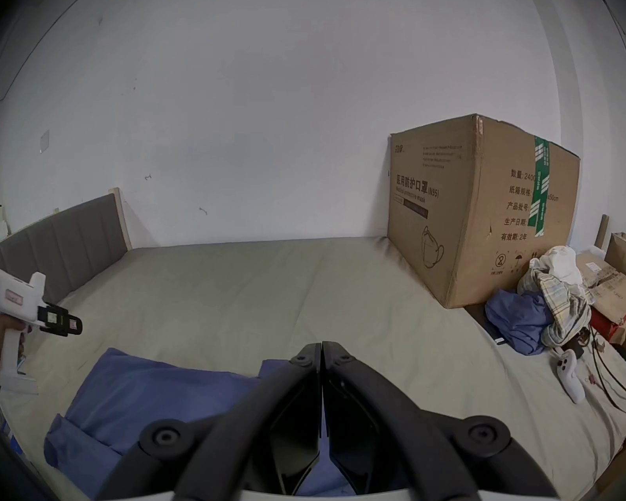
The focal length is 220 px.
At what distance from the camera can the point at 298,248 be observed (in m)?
0.96

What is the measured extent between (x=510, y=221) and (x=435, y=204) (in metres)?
0.23

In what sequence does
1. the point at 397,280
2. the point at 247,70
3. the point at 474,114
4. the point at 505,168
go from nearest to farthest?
the point at 474,114
the point at 505,168
the point at 397,280
the point at 247,70

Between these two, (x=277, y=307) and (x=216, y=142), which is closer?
(x=277, y=307)

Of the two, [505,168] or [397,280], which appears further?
[397,280]

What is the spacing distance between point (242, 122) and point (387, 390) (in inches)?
42.97

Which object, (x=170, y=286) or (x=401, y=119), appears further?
(x=401, y=119)

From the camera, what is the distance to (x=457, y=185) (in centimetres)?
45.5

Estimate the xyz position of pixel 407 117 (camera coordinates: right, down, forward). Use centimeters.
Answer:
(43.6, -62.3, 86.2)

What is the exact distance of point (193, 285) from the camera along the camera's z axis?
69.0cm

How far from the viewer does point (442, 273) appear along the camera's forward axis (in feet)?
1.80

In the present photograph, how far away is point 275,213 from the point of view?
1051mm

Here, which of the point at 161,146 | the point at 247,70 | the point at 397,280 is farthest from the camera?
the point at 161,146

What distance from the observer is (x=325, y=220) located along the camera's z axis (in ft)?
3.50

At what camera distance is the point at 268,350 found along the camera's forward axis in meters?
0.44

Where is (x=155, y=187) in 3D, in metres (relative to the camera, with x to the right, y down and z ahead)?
(-0.856, -0.331, 0.988)

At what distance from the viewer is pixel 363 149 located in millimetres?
932

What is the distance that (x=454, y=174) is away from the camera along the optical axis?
0.46 metres

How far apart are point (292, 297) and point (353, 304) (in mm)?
170

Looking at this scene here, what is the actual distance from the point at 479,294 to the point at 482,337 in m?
0.15

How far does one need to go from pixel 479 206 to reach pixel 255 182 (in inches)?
35.45

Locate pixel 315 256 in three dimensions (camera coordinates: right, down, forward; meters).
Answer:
(0.008, 0.023, 0.875)

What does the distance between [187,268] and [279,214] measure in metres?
0.48
